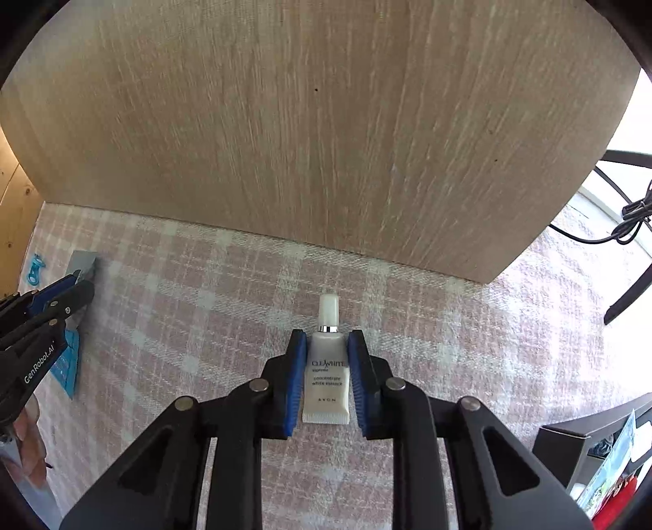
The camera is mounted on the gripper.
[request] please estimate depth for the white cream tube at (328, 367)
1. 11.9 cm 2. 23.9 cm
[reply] 1.
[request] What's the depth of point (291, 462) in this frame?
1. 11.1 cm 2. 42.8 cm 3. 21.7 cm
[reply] 1.
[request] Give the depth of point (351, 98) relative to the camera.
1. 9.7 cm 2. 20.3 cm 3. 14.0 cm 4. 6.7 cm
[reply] 4.
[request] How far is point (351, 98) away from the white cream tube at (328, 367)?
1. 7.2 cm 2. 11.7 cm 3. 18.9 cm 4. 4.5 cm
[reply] 2.
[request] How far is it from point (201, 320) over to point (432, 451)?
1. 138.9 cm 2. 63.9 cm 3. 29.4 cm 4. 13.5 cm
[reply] 4.
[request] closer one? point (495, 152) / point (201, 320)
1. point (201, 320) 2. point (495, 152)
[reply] 2.
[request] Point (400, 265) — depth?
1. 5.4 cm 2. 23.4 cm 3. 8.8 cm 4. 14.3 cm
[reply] 4.
